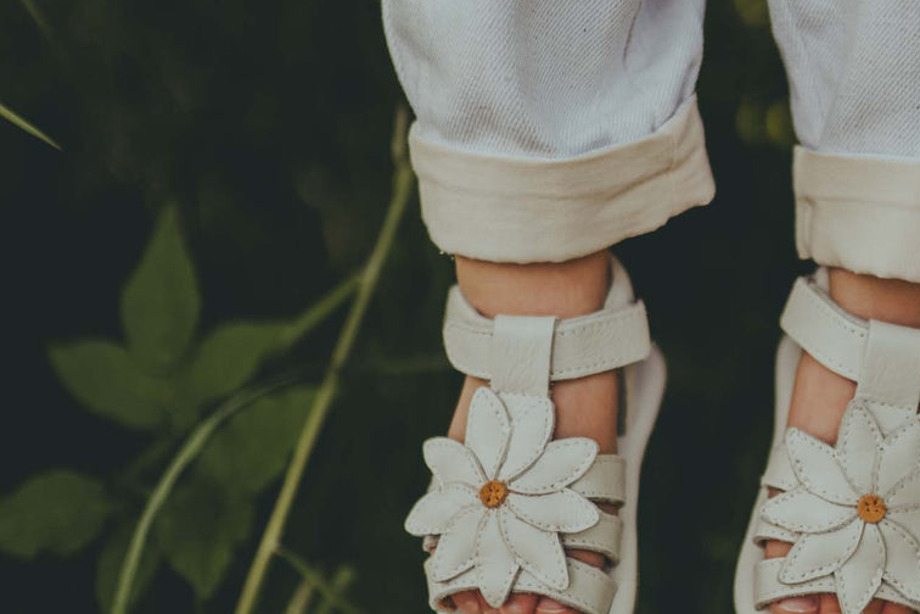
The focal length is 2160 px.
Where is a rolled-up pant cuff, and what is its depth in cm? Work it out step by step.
Pixel: (559, 195)
Opposite edges: (422, 207), (711, 176)
Size in pixels = sqrt((711 - 422)**2 + (207 - 176)**2) = 291 px
True size ~ 8.3 cm
Depth = focal length * true size / size in pixels = 2160 * 8.3 / 291 = 61.6 cm
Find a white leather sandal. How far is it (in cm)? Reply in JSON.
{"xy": [538, 489], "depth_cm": 62.1}
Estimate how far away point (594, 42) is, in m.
0.61
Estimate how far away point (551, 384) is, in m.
0.63
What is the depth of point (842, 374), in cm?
62.7
